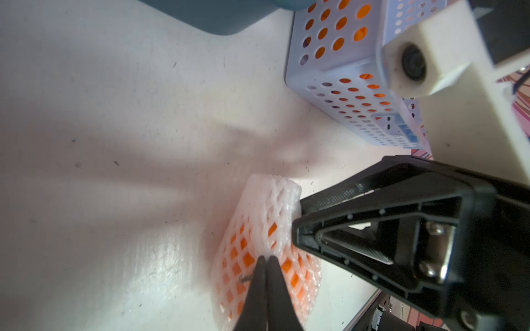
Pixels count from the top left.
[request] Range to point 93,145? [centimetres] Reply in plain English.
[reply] Point 93,145 appears at a camera distance of 8.2 centimetres.
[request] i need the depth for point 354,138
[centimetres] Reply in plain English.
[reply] The depth of point 354,138 is 27.0 centimetres.
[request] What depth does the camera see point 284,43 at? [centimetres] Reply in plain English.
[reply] From the lens, point 284,43 is about 16.4 centimetres away.
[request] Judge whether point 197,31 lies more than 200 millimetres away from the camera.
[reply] no
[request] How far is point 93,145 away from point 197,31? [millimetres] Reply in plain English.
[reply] A straight line from point 93,145 to point 197,31 would be 80 millimetres long.
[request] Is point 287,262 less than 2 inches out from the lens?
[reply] no
